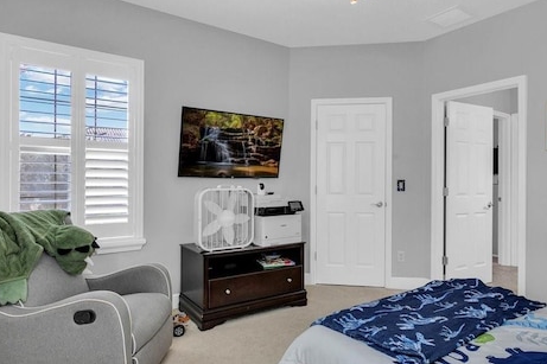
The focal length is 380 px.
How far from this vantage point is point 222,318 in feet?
10.7

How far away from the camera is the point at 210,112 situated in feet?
12.6

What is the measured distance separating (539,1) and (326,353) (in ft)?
11.4

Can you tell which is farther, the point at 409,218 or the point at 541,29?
the point at 409,218

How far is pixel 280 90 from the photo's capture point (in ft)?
14.5

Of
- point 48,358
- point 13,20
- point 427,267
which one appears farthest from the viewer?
point 427,267

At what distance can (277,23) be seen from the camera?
382cm

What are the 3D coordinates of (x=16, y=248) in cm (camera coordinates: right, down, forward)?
(-139, 36, 216)

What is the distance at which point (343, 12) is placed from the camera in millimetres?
3546

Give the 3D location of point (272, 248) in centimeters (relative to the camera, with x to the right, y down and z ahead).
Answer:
(0, 63, 362)

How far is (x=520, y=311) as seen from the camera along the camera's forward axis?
2019mm

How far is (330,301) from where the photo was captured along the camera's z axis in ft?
12.7

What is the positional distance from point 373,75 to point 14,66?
11.2 ft

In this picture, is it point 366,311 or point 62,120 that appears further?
point 62,120

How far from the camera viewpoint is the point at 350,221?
4396 millimetres

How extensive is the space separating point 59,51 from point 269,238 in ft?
7.74

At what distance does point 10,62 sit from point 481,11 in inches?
157

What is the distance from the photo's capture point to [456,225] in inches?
165

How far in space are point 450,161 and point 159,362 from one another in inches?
136

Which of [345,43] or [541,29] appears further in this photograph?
[345,43]

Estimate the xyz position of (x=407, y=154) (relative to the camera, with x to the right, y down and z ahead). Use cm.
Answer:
(153, -31, 427)

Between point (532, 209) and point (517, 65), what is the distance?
130cm

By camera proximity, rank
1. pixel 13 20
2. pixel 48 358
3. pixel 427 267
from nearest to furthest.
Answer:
pixel 48 358
pixel 13 20
pixel 427 267
